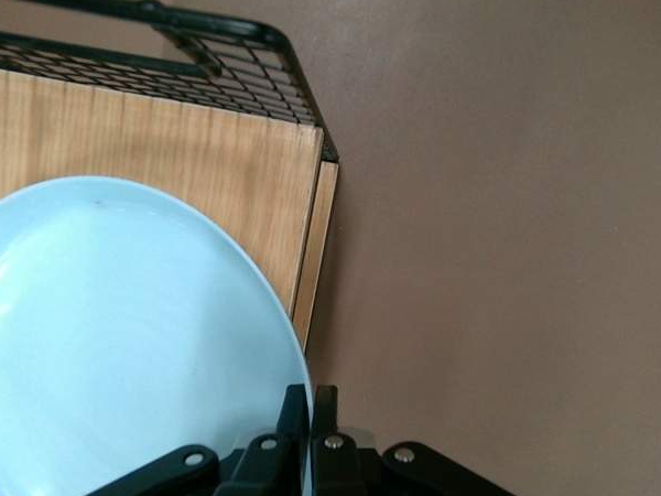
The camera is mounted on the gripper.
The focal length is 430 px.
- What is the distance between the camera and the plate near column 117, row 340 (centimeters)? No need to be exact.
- It's about 17 centimetres away.
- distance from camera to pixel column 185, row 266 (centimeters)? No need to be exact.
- Looks like 16 centimetres.
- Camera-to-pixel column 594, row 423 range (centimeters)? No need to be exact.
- 35 centimetres.
